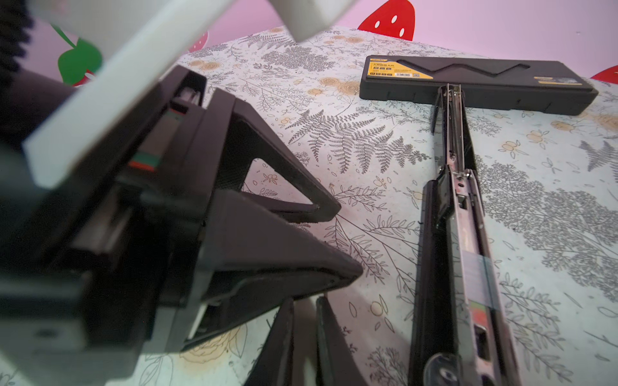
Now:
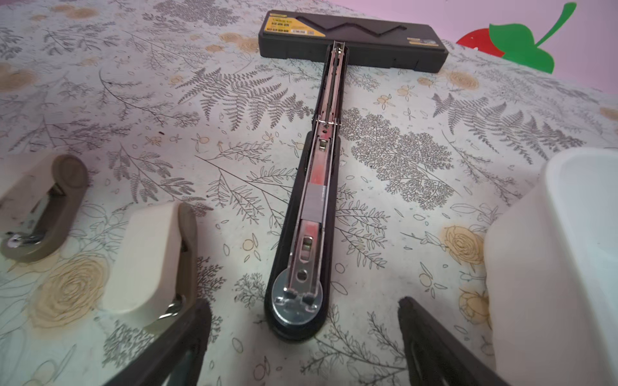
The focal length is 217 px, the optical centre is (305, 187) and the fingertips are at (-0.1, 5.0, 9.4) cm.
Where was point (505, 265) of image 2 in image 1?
out of view
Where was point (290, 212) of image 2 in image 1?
[426, 278]
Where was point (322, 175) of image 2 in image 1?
[473, 240]
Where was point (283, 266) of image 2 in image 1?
[433, 349]
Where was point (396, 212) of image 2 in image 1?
[568, 298]
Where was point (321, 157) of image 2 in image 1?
[464, 217]
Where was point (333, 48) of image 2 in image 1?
[447, 91]
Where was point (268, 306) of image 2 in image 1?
out of view
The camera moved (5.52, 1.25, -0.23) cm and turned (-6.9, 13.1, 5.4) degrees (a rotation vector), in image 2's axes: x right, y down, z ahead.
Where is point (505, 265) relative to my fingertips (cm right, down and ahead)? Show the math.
In image 1: out of view, so can't triangulate
Depth ≈ 12.5 cm
Right of the camera ≈ 11.6 cm
Down from the camera ≈ 4.2 cm
Offset = (right, down, depth) - fingertips = (11.6, 4.2, 12.5) - (-0.1, 5.0, 9.4) = (11.7, -0.8, 3.1) cm
Is that point where the fingertips would close? no
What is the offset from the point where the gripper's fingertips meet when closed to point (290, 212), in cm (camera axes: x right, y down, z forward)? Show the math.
In image 1: (426, 278)
Lens distortion: small
Without the rotation = (426, 278) rotated by (6.9, -13.1, -5.4) degrees = (370, 234)
Parallax in x = 370 - 290 = 80 px
Pixels from centre = 370 - 305 = 65 px
Depth = (focal length * move right - pixels from centre * move ahead) / parallax = (217 * 5.52 - 65 * (-0.23)) / 80 = (1197.84 - (-14.95)) / 80 = 1212.79 / 80 = 15.2 cm
Right of the camera = (x - centre x) * depth / focal length = (290 - 305) * 15.2 / 217 = -1.1 cm
Down from the camera = (y - centre y) * depth / focal length = (212 - 187) * 15.2 / 217 = 1.8 cm
Offset = (right, down, depth) - fingertips = (-1.1, 1.8, 15.2) - (-0.1, 5.0, 9.4) = (-1.0, -3.2, 5.8) cm
Is that point where the fingertips would close? no
